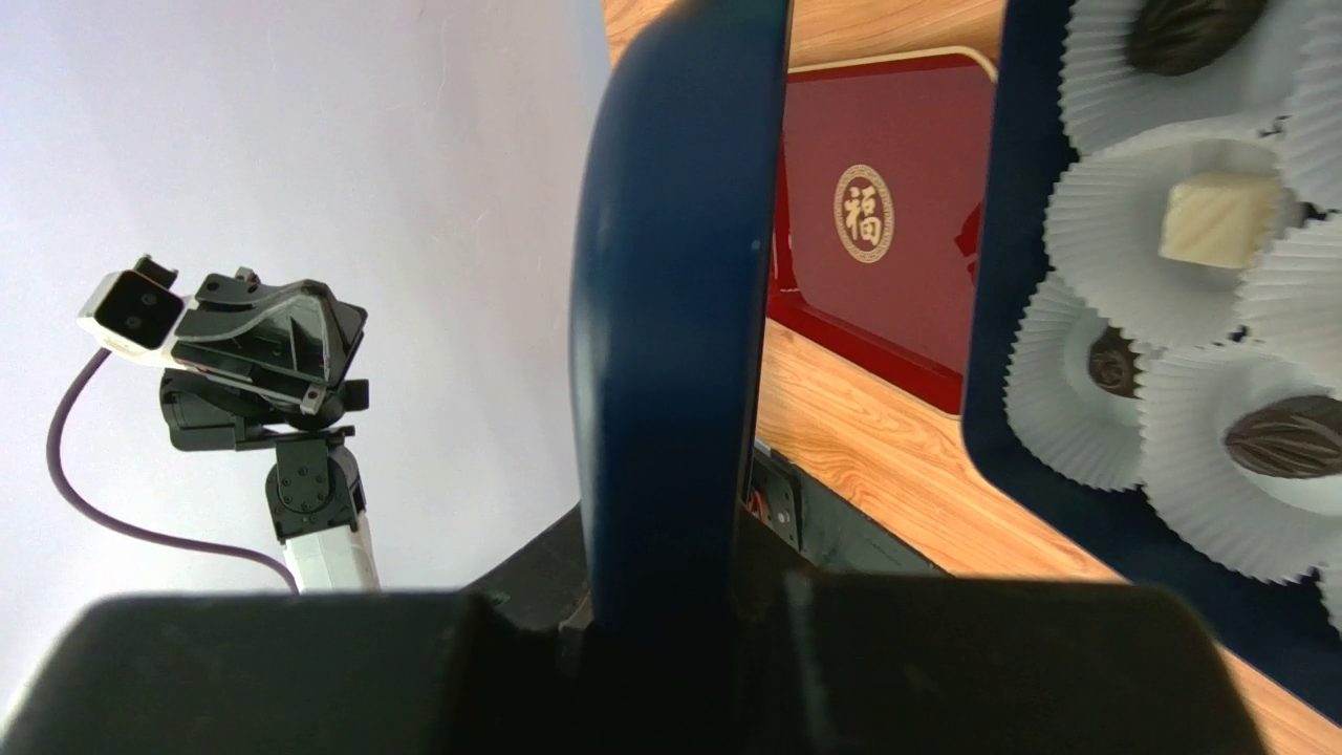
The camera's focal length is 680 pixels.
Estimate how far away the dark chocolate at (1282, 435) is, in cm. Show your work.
True size: about 2.3 cm
Endpoints: (1282, 400), (1282, 477)
Size in the image = 477 - 400 = 77 px
Depth = focal length * true size / size in the image = 680 * 2.3 / 77 = 20.3 cm
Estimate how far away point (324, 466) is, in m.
0.514
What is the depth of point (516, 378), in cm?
87.3
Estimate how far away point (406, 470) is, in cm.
85.8
